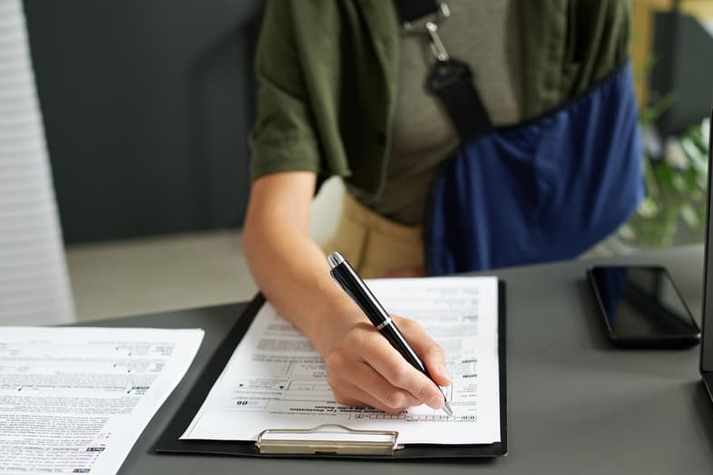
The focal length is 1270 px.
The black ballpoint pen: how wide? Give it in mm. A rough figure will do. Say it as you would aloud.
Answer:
Thirteen millimetres.
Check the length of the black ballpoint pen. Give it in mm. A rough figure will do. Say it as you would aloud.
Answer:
One hundred forty-six millimetres.
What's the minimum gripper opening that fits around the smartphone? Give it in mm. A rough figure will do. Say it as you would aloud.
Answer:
Seventy-five millimetres.
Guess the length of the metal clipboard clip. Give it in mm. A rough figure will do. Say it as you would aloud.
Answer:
One hundred one millimetres.
